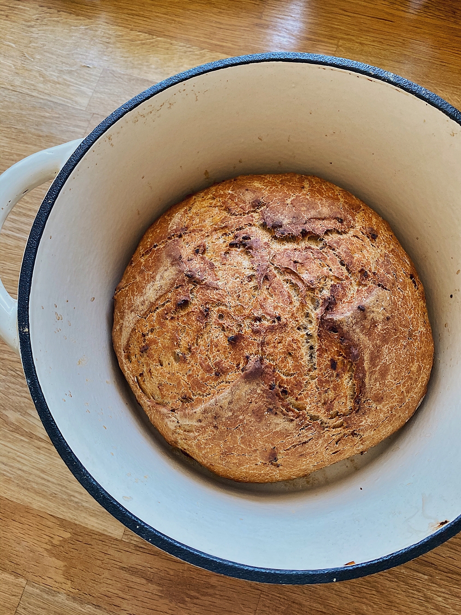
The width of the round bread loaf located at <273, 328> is 20.0 centimeters.
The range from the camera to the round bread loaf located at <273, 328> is 44.0 centimeters.
